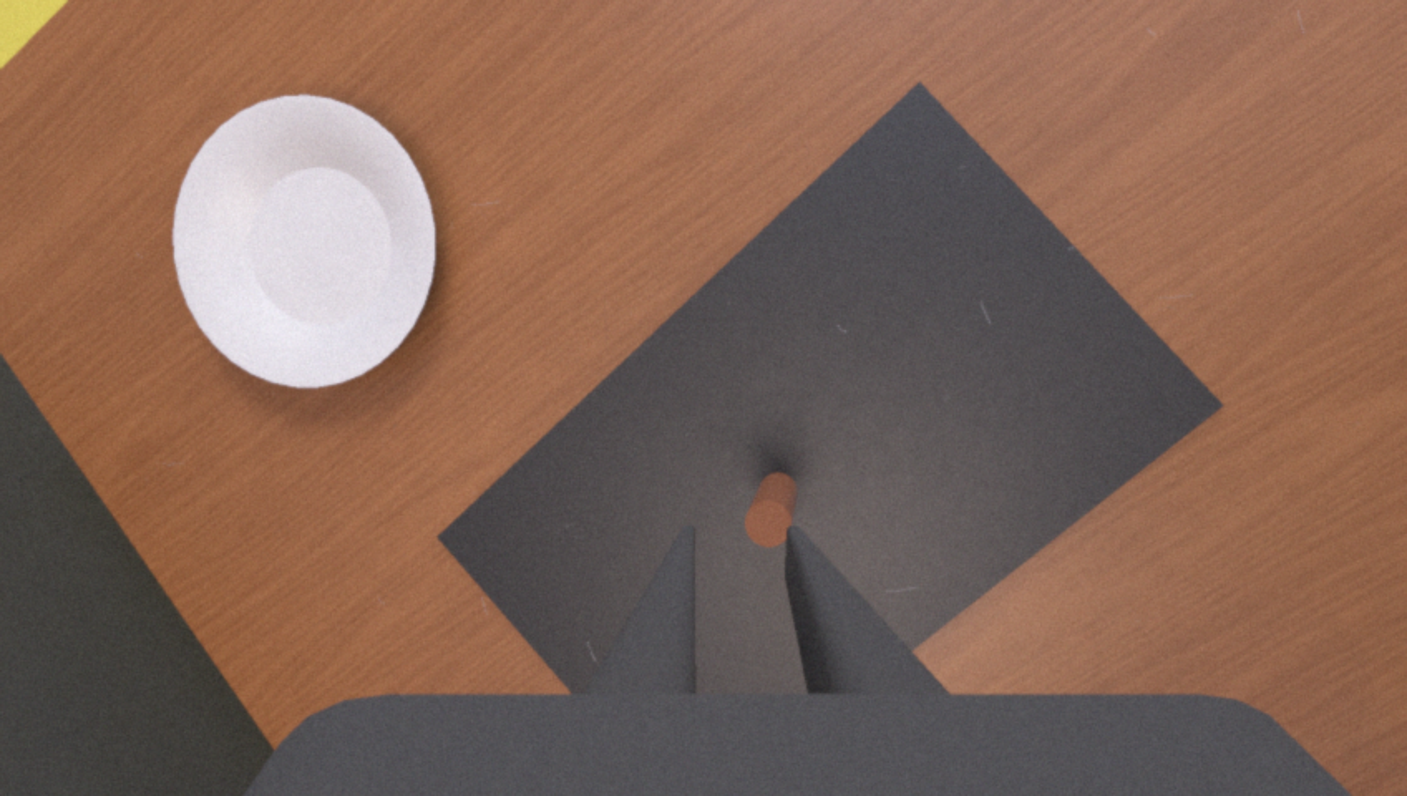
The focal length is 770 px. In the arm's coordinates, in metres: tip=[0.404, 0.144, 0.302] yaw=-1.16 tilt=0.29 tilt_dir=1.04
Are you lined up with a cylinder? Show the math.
Cylinder: pixel (772, 509)
Going straight down, the gripper lands at: (790, 426)
Gap right in the image ≈ -0.004 m
Gap up in the image ≈ -0.028 m
Image right, in the arm's axes = (cos(yaw), sin(yaw)) = (cos(-1.16), sin(-1.16)) = (0.399, -0.917)
Image up, in the arm's axes = (-sin(yaw), cos(yaw)) = (0.917, 0.399)
Move = gap right × image right + gap up × image up = -0.004 × (0.399, -0.917) + (-0.028) × (0.917, 0.399) = (-0.027, -0.008) m
Goal = tip + move = (0.404, 0.144) + (-0.027, -0.008) = (0.377, 0.136) m
Length of the move = √((-0.027)² + (-0.008)²) = 0.028 m
Lined up (within 0.02 m)? 0.028 ≥ 0.02, so no
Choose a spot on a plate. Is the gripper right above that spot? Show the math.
Plate: pixel (304, 241)
Going straight down, the gripper lands at: (790, 426)
Gap right in the image ≈ -0.264 m
Gap up in the image ≈ 0.094 m
Image right, in the arm's axes = (cos(yaw), sin(yaw)) = (cos(-1.16), sin(-1.16)) = (0.399, -0.917)
Image up, in the arm's axes = (-sin(yaw), cos(yaw)) = (0.917, 0.399)
Move = gap right × image right + gap up × image up = -0.264 × (0.399, -0.917) + 0.094 × (0.917, 0.399) = (-0.019, 0.280) m
Goal = tip + move = (0.404, 0.144) + (-0.019, 0.280) = (0.385, 0.424) m
Length of the move = √((-0.019)² + 0.280²) = 0.281 m
Lined up (within 0.02 m)? 0.281 ≥ 0.02, so no
